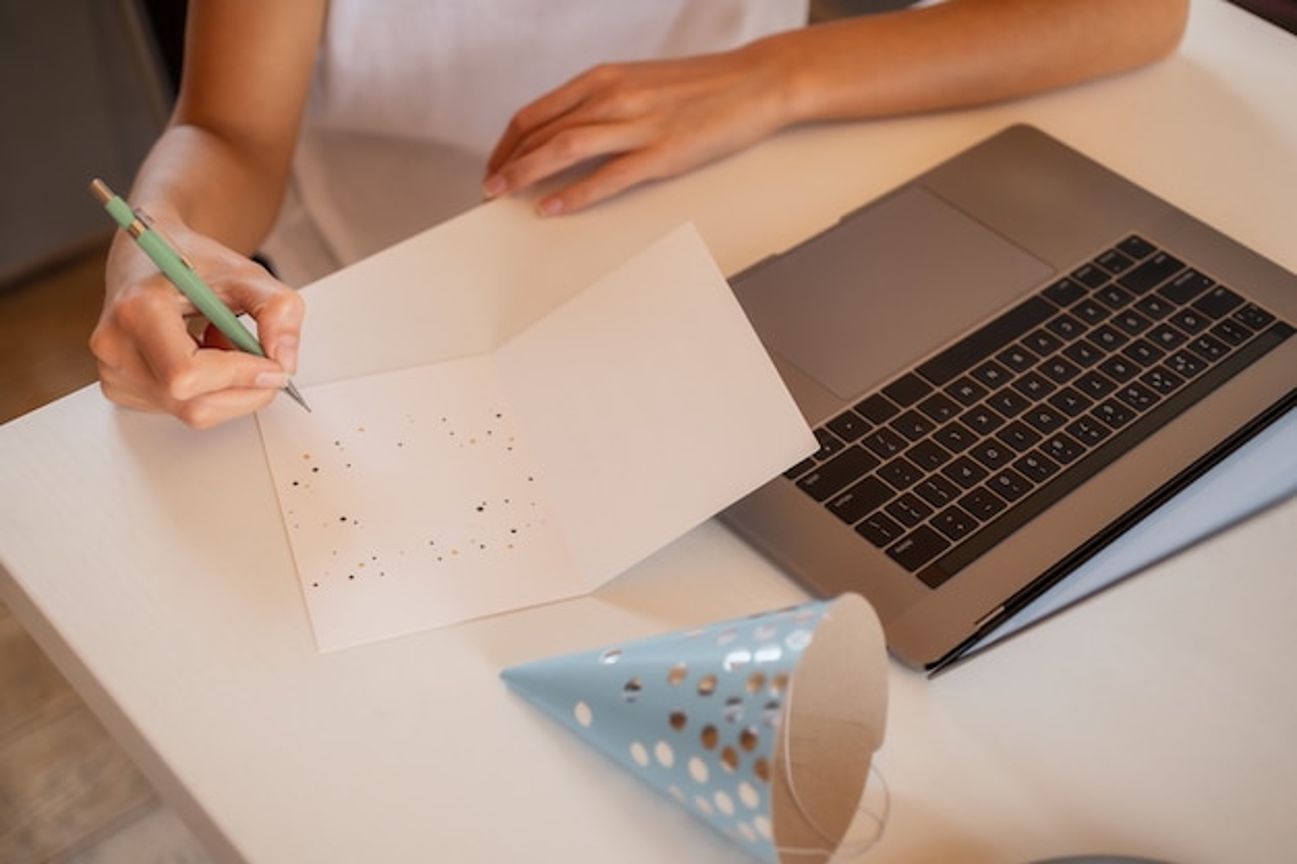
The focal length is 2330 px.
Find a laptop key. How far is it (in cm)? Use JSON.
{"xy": [987, 340], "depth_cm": 116.9}
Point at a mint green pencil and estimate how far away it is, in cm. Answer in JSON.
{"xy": [181, 274], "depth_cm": 107.8}
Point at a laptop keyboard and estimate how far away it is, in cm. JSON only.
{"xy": [1030, 407], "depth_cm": 113.4}
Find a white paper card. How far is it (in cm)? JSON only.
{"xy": [529, 454], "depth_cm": 110.7}
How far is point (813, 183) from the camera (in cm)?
127.8
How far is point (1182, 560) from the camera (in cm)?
108.4
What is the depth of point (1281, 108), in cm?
134.3
